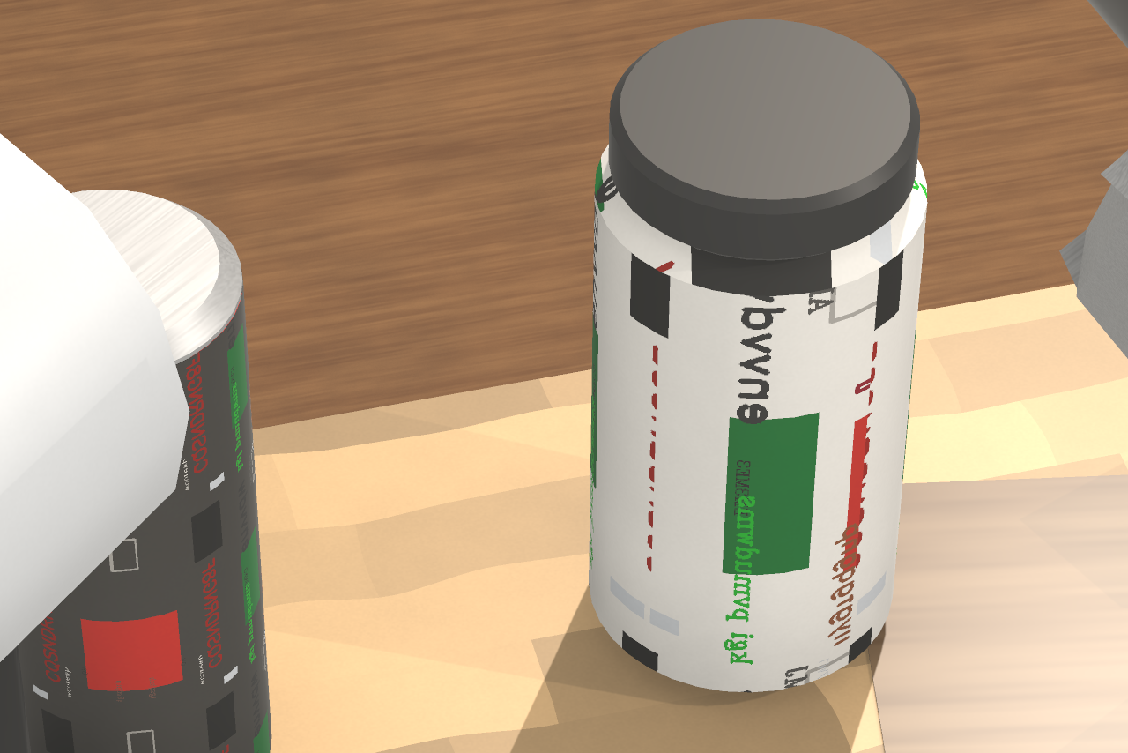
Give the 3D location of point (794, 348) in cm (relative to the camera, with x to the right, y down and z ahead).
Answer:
(4.4, -0.5, 76.9)

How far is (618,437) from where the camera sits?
805 mm

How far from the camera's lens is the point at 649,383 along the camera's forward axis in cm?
78.6

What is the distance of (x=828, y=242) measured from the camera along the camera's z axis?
0.757m

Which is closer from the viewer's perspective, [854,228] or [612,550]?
[854,228]

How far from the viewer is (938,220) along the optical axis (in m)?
2.161

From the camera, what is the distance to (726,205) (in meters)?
0.750

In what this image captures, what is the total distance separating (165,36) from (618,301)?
1.526 metres

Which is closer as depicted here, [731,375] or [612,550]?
[731,375]

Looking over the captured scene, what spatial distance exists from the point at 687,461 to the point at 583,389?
0.122 meters

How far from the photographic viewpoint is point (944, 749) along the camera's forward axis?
2.722 ft

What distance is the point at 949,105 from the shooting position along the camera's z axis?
2236 millimetres

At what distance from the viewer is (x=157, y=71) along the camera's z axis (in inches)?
88.72

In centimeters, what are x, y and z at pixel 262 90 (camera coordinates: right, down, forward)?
(-17.0, -16.1, 224.2)

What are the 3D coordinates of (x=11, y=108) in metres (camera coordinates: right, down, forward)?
(-0.309, -0.149, 2.228)

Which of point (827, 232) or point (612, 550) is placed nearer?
point (827, 232)

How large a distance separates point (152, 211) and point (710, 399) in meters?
0.116

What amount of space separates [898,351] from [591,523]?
8.6cm

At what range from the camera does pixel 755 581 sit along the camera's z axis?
0.811m

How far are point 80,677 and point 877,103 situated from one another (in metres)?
0.190

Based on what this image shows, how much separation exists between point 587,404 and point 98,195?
186mm
